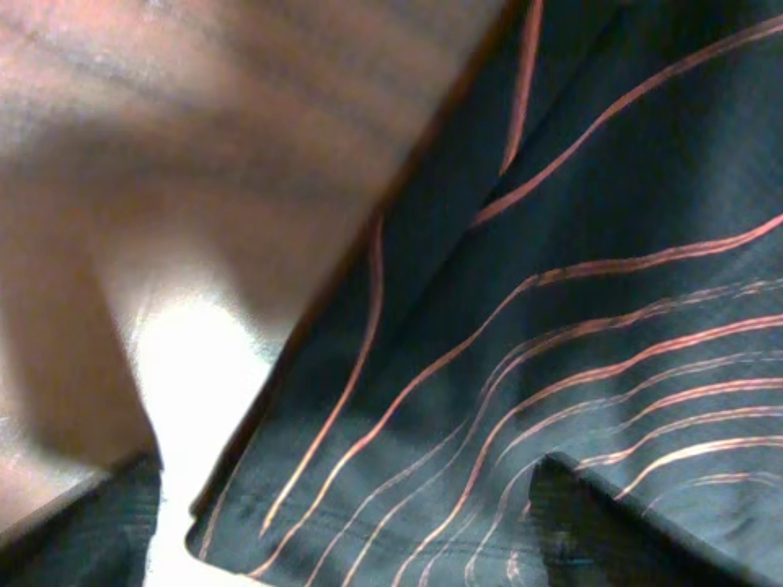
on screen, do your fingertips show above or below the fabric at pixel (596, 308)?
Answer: Below.
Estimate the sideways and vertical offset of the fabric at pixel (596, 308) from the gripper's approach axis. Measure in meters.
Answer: 0.047m right / 0.026m up.
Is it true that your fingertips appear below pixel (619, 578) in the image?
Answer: No.
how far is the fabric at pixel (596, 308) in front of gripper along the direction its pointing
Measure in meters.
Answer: 0.017m forward.
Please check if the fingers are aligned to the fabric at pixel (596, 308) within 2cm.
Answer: No.
